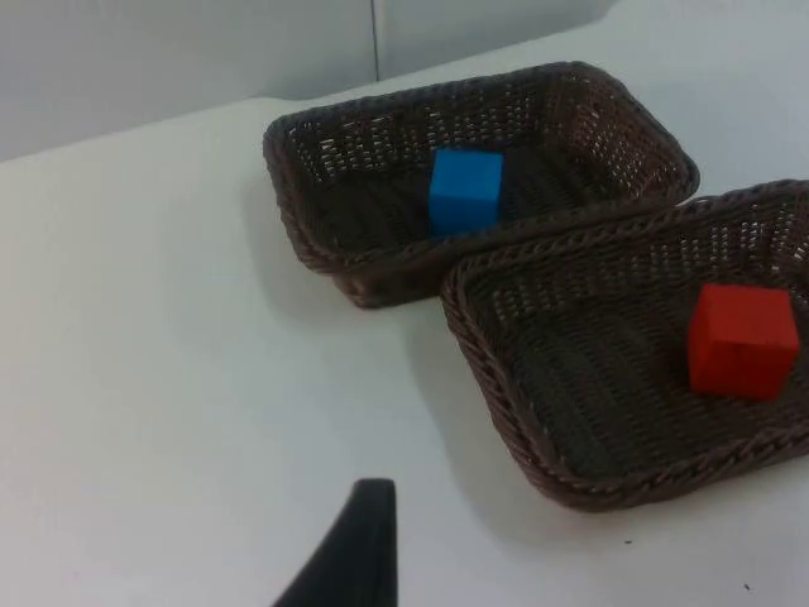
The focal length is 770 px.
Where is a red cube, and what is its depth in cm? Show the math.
Position in the image: (742, 334)
Endpoints: (738, 396), (748, 288)
Size in the image = sqrt((748 - 738)^2 + (396 - 288)^2) = 108 px
Actual size ≈ 6.7 cm
Distance from the camera = focal length * actual size / size in the image = 770 * 6.7 / 108 = 47.8 cm
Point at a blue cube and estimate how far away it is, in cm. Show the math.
Position in the image: (464, 186)
Endpoints: (430, 191), (498, 196)
Size in the image = sqrt((498 - 430)^2 + (196 - 191)^2) = 68 px
Actual size ≈ 4.8 cm
Distance from the camera = focal length * actual size / size in the image = 770 * 4.8 / 68 = 54.4 cm
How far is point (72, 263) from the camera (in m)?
0.606
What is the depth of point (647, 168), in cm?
59.1
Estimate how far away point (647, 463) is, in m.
0.457
